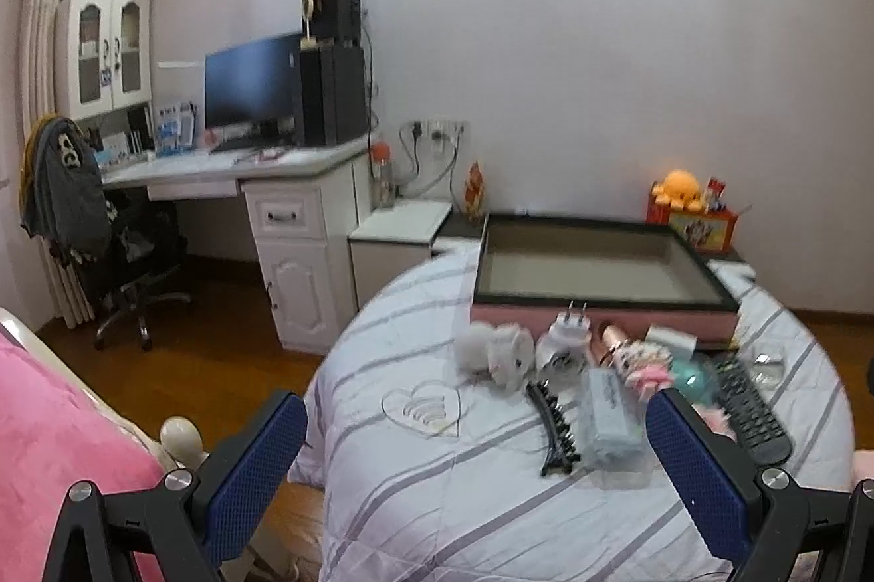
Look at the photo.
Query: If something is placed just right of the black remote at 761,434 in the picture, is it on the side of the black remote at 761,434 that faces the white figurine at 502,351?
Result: No
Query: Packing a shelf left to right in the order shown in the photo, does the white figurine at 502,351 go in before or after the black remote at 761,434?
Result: Before
